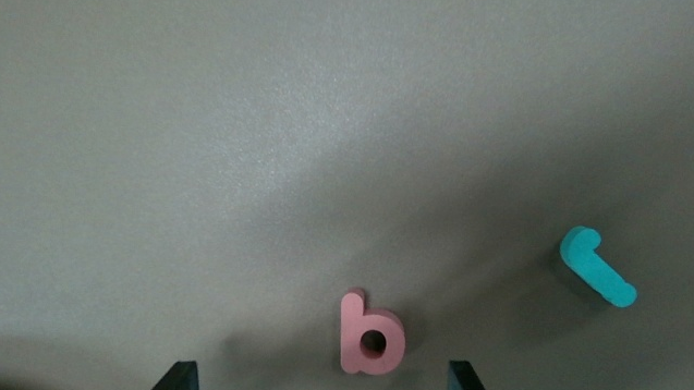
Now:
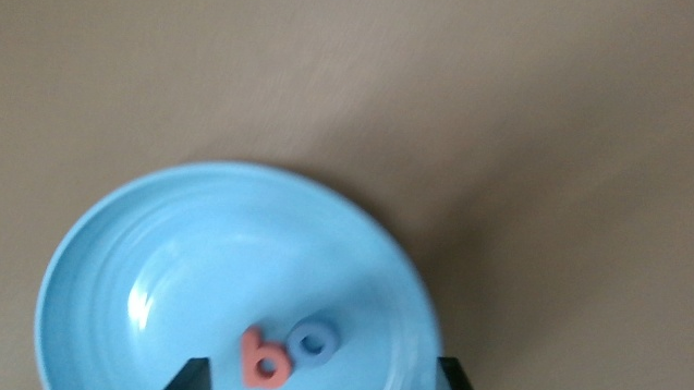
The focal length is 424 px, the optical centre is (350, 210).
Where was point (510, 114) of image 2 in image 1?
[267, 352]
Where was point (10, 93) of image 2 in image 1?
out of view
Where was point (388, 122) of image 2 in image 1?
[134, 346]
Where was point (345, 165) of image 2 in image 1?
[88, 386]
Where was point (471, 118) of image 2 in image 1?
[224, 351]
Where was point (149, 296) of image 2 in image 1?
out of view
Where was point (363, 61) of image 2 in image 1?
[107, 279]
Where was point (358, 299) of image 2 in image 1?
out of view
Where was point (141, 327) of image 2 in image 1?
out of view
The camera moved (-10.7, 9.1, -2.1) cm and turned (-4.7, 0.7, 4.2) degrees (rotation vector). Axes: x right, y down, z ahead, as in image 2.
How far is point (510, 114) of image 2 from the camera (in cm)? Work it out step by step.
Same point in image 1: (267, 352)
Lens distortion: small
With the camera's turn undone = (267, 352) rotated by (4.7, -0.7, -4.2) degrees = (273, 320)
Disparity in x = 273 − 510 = -237 px
Pixels from centre = 273 − 350 = -77 px
Depth = (focal length × move right − pixels from centre × move ahead) / disparity = (424 × (-10.7) − (-77) × (-2.1)) / (-237) = (-4536.8 − 161.7) / (-237) = -4698.5 / (-237) = 19.8 cm
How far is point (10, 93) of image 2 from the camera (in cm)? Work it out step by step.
Same point in image 1: out of view, so can't triangulate
Depth ≈ 20.8 cm
